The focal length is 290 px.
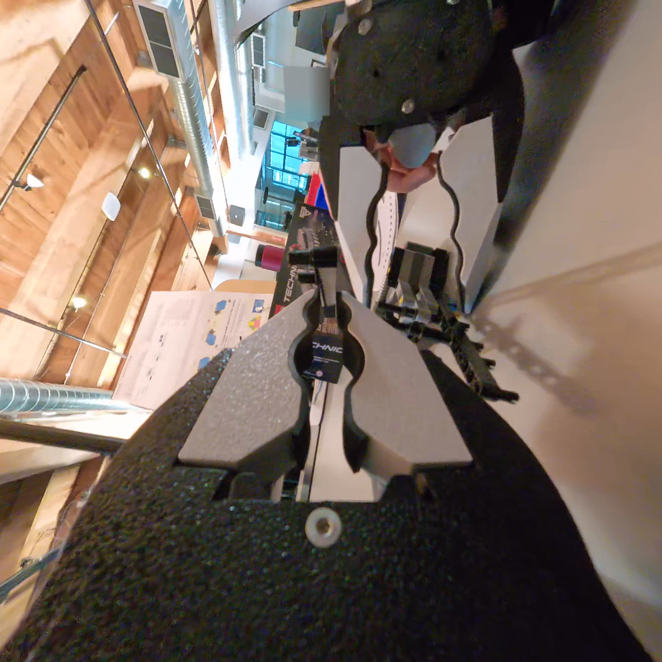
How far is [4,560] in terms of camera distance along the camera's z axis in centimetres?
334.1

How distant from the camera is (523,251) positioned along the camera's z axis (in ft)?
0.50

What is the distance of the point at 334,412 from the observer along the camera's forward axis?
1.646 ft

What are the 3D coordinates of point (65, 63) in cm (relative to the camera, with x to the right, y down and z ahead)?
(-261.4, -264.5, 280.2)

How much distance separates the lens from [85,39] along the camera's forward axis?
2.95 metres

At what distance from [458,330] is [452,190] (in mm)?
75

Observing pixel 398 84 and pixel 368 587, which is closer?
pixel 368 587

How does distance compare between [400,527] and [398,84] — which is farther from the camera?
[398,84]

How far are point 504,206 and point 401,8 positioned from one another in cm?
11.1

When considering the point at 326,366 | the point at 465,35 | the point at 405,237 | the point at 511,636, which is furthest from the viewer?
the point at 326,366

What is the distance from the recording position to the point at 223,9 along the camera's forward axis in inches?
177.55

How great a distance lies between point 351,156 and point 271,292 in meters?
0.49

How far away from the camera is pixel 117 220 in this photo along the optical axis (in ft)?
13.48

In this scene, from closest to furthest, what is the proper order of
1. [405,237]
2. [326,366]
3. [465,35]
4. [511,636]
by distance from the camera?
[511,636] < [465,35] < [405,237] < [326,366]

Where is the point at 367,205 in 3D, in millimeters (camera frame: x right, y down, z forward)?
(21, -74, 172)

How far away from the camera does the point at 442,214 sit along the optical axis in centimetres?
25.5

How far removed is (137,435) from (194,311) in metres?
0.68

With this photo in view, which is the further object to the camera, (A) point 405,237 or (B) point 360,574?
(A) point 405,237

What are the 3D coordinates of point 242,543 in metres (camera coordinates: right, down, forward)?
(-0.014, 0.034, 0.049)

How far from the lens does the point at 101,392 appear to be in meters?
3.33

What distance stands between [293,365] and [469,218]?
0.13m

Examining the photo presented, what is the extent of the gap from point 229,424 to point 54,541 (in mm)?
6353

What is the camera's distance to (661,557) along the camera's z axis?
8.2 centimetres
